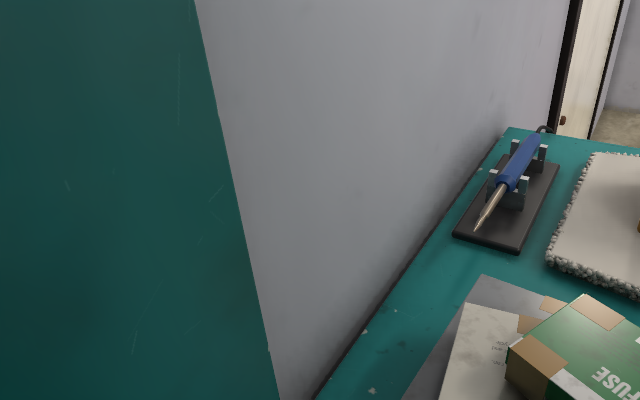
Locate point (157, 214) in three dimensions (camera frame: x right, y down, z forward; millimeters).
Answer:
(-44, 4, 133)

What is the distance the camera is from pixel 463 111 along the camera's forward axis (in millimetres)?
436

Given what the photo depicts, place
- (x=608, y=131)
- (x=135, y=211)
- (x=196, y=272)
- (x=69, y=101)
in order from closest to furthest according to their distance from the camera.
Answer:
(x=69, y=101) < (x=135, y=211) < (x=196, y=272) < (x=608, y=131)

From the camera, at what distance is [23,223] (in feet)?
0.338

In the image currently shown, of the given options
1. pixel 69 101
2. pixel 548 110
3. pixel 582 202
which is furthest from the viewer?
pixel 548 110

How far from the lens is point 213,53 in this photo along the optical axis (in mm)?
171

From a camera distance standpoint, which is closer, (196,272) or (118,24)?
(118,24)

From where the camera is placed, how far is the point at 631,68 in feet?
6.951

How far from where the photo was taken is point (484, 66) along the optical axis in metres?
0.456

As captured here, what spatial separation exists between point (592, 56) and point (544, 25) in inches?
27.27

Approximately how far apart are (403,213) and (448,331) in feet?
0.413

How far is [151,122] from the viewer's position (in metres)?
0.124

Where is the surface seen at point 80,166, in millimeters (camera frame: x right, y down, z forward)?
(-54, -8, 111)

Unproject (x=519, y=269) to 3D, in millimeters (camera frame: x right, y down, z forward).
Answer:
(152, 53, 373)

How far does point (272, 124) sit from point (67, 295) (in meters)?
0.115

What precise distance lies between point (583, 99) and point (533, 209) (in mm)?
1046

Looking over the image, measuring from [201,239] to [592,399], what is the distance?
0.150 m

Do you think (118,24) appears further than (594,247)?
No

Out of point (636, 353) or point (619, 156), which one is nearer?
point (636, 353)

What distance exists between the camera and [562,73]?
2.700 ft

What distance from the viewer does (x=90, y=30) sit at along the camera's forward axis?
10.5 centimetres

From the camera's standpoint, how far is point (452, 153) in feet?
1.441

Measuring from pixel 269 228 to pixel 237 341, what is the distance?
0.198 feet
